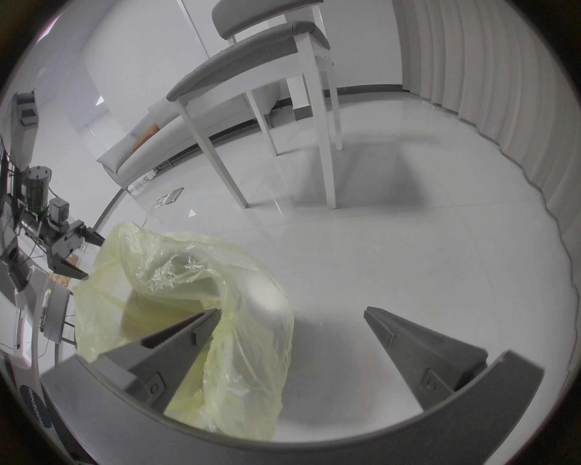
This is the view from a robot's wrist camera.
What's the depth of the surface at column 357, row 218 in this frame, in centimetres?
Looks like 41.8 centimetres.
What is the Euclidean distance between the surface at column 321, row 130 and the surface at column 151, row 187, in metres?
About 1.999 metres apart.
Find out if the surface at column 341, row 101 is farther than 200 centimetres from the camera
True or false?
False
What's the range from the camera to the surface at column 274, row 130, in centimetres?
Looks like 104.9 centimetres.
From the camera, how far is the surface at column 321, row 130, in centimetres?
28.4 centimetres from the camera.
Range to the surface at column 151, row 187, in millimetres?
Depth: 1384 millimetres.
